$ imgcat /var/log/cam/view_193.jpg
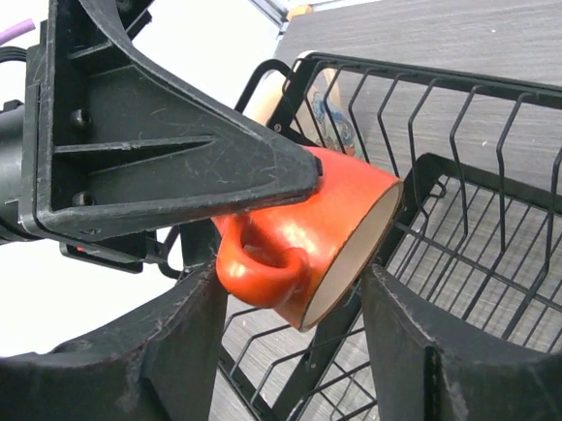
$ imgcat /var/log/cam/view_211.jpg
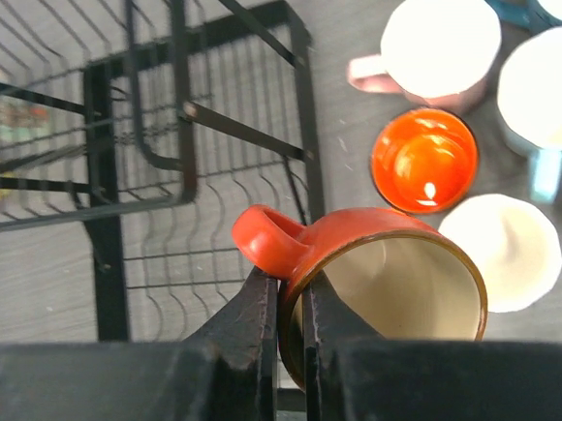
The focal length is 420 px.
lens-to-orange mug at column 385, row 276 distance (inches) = 6.0
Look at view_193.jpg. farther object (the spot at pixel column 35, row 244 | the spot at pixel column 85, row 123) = spot at pixel column 35, row 244
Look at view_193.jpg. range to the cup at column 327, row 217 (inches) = 4.9
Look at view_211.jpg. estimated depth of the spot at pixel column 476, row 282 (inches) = 4.9
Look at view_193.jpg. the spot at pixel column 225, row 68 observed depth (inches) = 33.1
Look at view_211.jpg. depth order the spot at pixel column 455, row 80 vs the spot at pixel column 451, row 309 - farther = spot at pixel column 455, row 80
